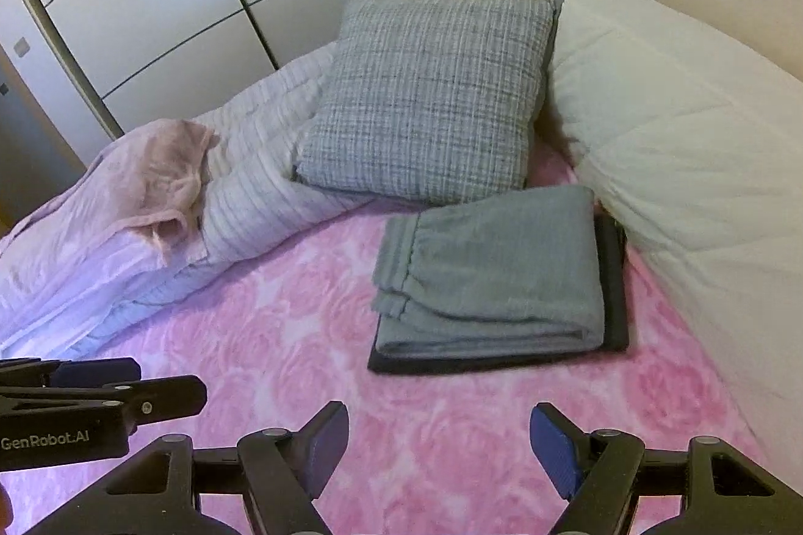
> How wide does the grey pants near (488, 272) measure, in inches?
11.5 in.
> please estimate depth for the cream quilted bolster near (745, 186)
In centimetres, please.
38.6 cm.
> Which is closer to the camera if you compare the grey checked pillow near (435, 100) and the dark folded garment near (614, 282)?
The dark folded garment.
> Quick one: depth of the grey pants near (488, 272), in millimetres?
571 mm.
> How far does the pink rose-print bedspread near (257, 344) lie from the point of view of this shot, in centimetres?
71.1 cm.
